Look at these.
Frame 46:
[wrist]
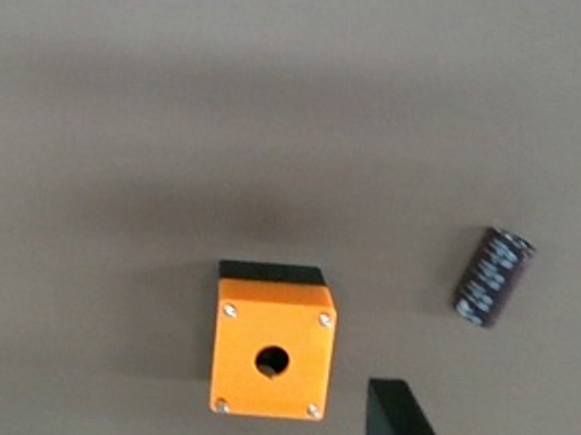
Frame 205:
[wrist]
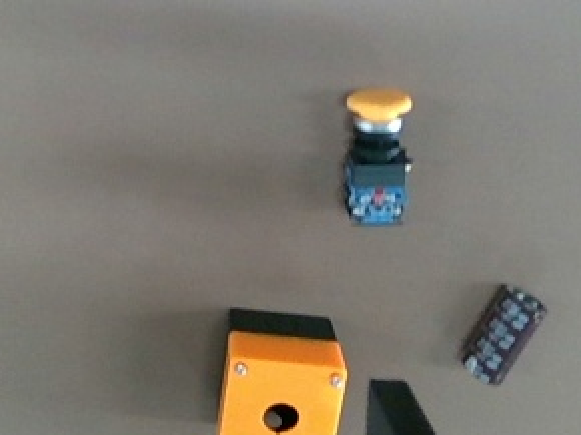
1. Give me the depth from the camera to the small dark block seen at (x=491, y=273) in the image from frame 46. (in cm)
50.2 centimetres or so.
